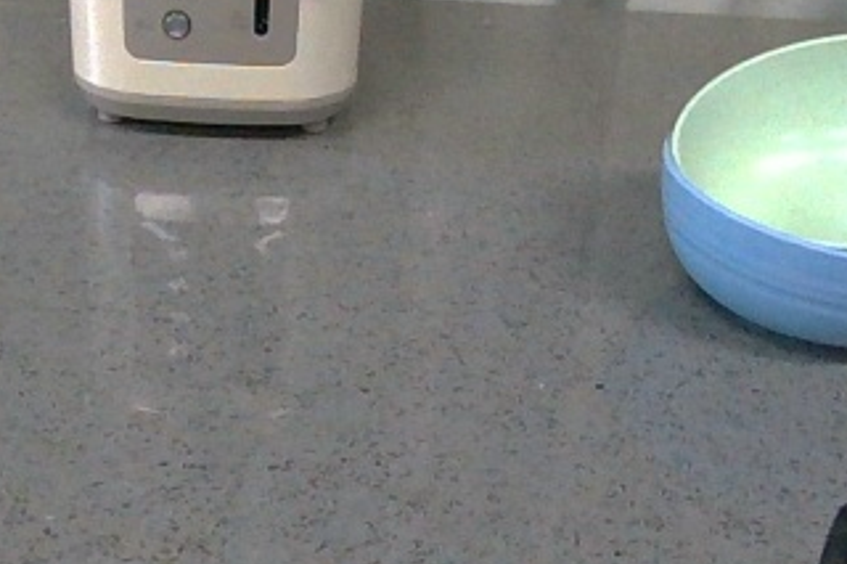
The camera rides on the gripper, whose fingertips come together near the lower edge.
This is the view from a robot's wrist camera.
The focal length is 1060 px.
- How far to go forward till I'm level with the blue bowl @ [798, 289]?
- 23.7 cm
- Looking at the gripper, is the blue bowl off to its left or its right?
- Right
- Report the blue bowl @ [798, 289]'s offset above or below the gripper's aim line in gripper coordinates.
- Down 10.0 cm
